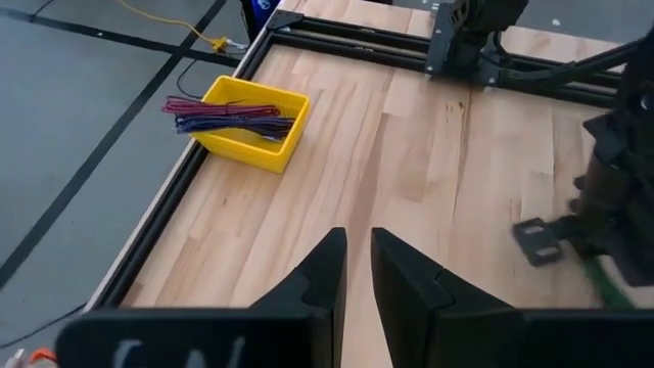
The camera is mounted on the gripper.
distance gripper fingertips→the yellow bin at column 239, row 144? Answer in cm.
Around 37.5 centimetres, I'd say.
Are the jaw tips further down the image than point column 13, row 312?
No.
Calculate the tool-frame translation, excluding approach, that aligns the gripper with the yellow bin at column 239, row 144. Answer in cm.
Go 13.4 centimetres to the left and 4.4 centimetres down.
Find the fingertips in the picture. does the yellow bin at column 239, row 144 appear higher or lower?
In the picture, the yellow bin at column 239, row 144 appears higher than the fingertips.
